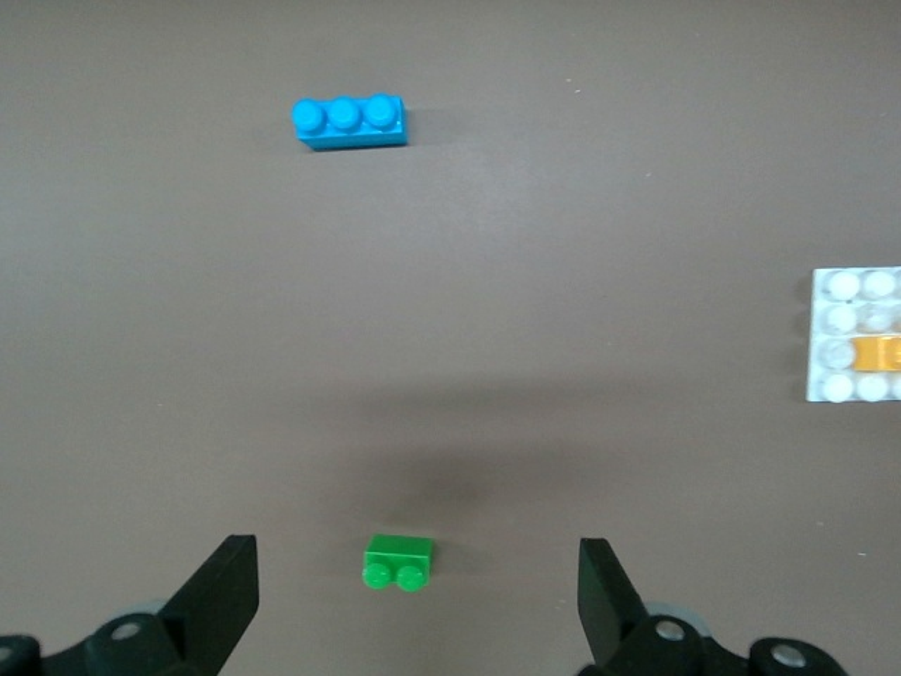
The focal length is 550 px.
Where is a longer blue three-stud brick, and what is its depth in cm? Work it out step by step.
Pixel: (339, 123)
Edge pixels: (295, 125), (405, 119)
Apparent span = sqrt((405 - 295)**2 + (125 - 119)**2) = 110 px
True span ~ 9.4 cm
Distance = focal length * true span / apparent span = 550 * 9.4 / 110 = 47.0 cm
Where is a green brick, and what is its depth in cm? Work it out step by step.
Pixel: (399, 559)
Edge pixels: (365, 559), (429, 566)
Apparent span = sqrt((429 - 365)**2 + (566 - 559)**2) = 64 px
True span ~ 6.3 cm
Distance = focal length * true span / apparent span = 550 * 6.3 / 64 = 54.1 cm
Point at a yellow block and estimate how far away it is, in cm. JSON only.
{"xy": [877, 351], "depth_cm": 48.5}
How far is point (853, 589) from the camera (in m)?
0.549
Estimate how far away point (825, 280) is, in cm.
50.5
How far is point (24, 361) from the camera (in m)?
0.558
